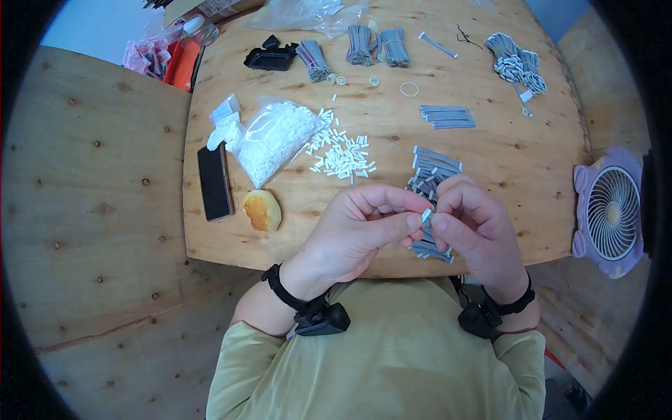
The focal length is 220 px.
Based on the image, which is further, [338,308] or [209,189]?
[209,189]

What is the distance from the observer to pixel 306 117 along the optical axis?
0.338 m

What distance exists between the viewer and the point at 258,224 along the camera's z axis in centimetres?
35.2

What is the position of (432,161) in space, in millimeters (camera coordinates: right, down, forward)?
(170, -70, 318)

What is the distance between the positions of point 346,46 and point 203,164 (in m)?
0.391

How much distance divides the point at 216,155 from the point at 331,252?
35.0 cm

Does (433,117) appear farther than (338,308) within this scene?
Yes

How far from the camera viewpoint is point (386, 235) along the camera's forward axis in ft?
0.534

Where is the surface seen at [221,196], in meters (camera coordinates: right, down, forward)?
(-0.214, -0.016, 0.393)

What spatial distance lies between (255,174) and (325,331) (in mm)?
274

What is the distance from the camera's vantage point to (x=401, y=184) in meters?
0.335

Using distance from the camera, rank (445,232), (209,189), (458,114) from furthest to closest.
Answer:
(209,189), (458,114), (445,232)

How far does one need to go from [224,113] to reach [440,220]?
0.443m

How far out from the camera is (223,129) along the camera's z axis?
1.258 feet

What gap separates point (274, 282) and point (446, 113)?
1.209ft

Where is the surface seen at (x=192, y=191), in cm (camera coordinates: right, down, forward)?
(-32.0, -3.0, 43.3)

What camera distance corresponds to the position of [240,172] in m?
0.408

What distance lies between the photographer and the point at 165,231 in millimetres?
395

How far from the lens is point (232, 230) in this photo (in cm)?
40.9

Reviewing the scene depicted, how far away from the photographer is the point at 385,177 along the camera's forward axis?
1.122ft

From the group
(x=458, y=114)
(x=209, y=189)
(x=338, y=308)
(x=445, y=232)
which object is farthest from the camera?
(x=209, y=189)

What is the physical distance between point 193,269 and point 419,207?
0.553 metres

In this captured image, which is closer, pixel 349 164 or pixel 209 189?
pixel 349 164
